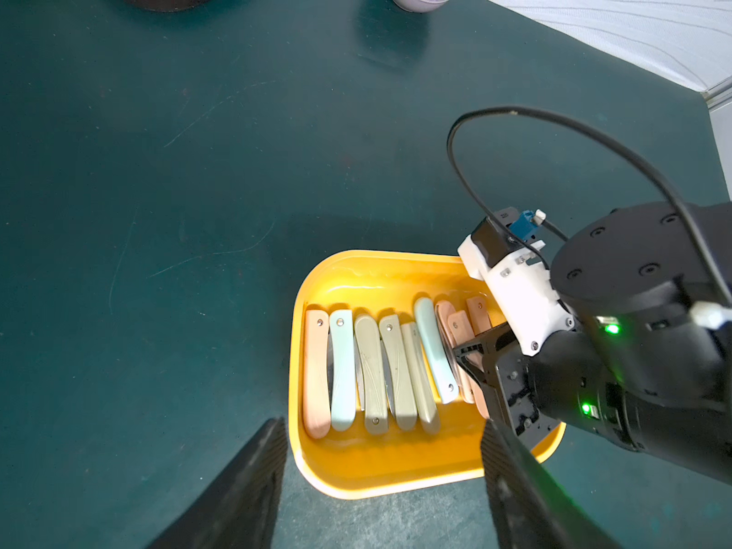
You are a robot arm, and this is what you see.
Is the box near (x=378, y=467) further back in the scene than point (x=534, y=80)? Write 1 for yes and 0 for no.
0

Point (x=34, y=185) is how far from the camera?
25.4 cm

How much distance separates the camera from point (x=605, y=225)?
13.3 cm

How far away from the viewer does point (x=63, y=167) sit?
26.1 cm

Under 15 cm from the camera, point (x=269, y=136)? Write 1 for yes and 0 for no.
0

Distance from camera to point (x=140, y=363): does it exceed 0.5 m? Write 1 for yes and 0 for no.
0

